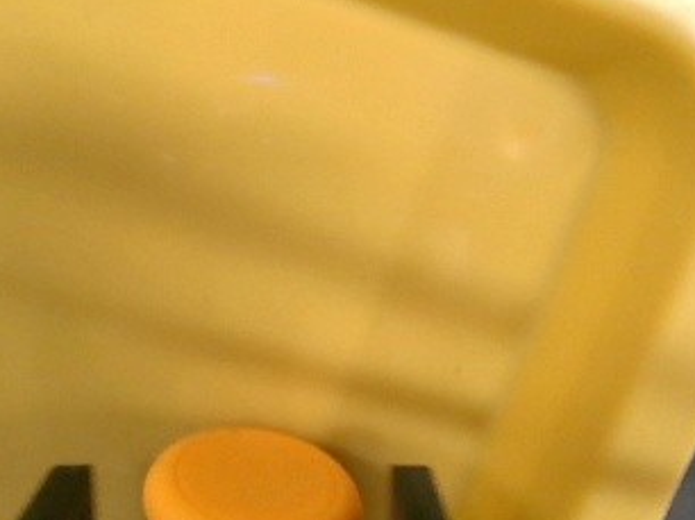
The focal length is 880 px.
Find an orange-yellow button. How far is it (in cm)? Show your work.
Location: (255, 505)
Endpoints: (144, 506), (359, 506)
Apparent size = 359 - 144 = 215 px
Actual size ~ 3.7 cm
Depth = focal length * actual size / apparent size = 880 * 3.7 / 215 = 15.1 cm
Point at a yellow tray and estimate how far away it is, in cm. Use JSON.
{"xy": [42, 89], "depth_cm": 16.2}
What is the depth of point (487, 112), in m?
0.163
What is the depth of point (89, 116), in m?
0.163
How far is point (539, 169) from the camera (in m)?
0.165
